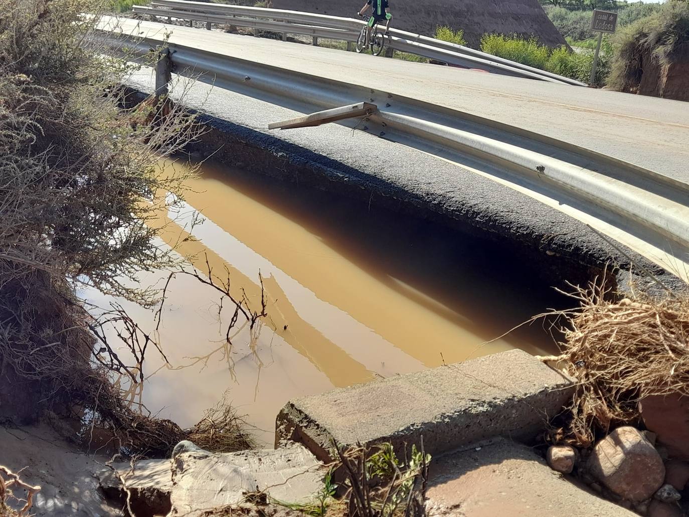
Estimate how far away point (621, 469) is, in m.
2.545
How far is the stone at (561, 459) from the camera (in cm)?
262.5
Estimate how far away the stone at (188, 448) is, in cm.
264.1
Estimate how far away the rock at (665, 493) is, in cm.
253.7
